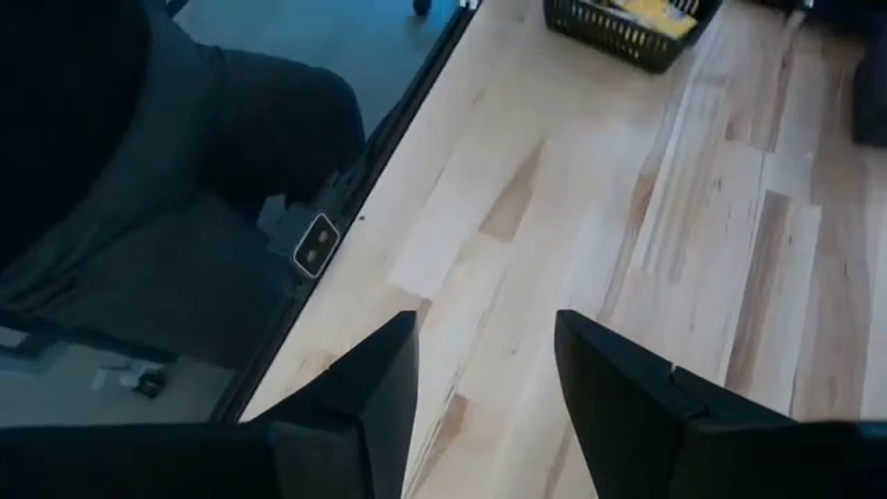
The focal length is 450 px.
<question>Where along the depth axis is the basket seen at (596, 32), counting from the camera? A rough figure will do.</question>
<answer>43 centimetres</answer>
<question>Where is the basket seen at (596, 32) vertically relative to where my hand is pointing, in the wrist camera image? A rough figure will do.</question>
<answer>Up 10 centimetres</answer>
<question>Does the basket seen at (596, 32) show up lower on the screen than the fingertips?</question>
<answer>No</answer>
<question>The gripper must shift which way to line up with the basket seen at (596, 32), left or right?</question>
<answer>Right</answer>
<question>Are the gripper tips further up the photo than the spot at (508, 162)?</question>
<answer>No</answer>
